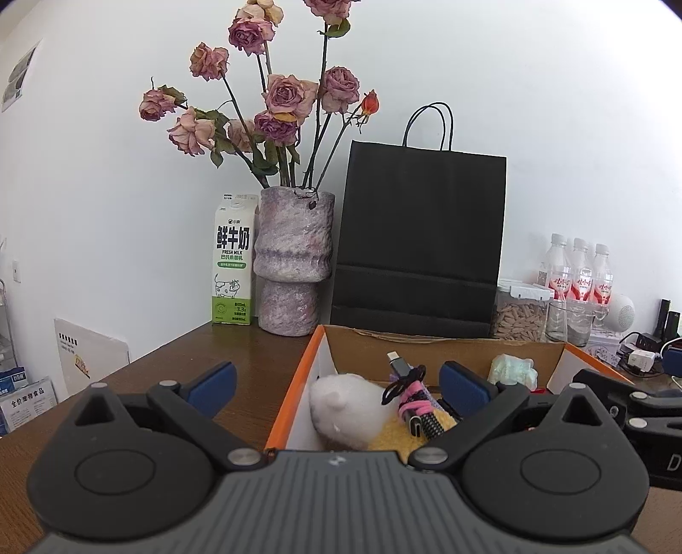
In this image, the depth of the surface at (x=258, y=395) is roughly 33 cm.
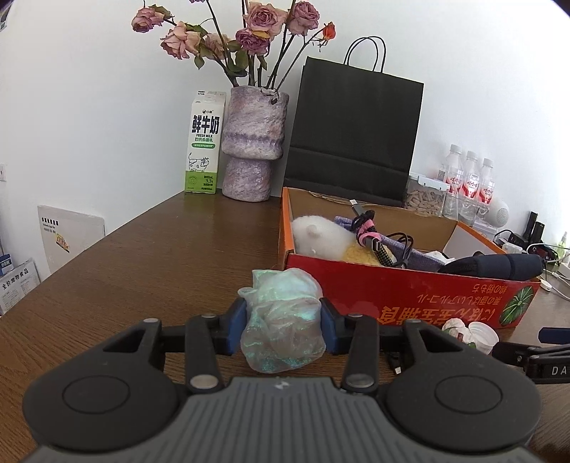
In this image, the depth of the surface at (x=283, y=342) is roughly 13 cm.
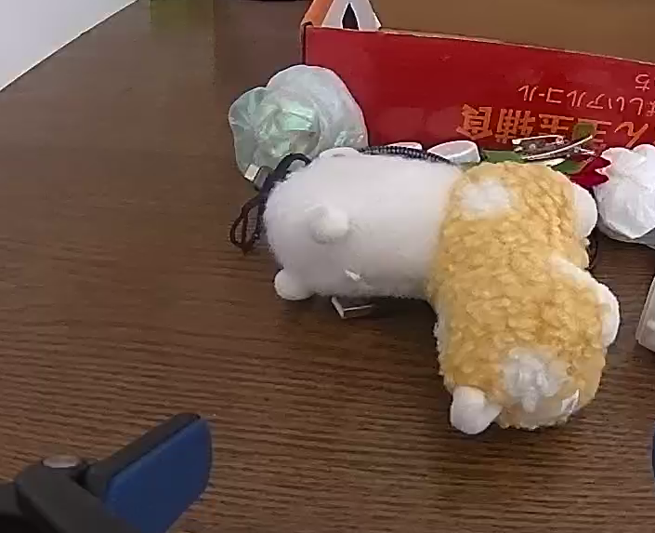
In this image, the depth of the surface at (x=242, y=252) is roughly 31 cm.
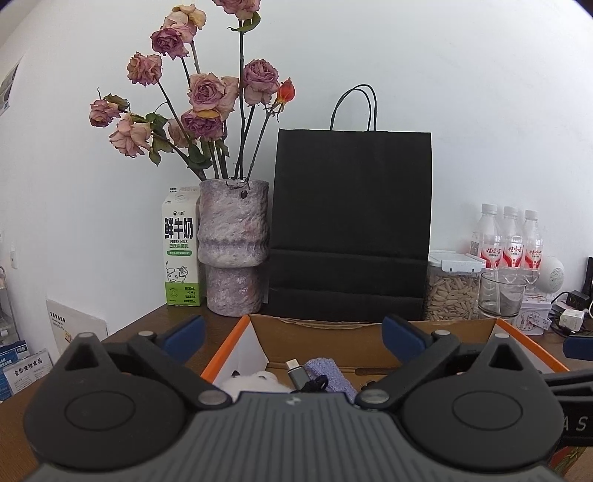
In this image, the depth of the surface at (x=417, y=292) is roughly 41 cm.
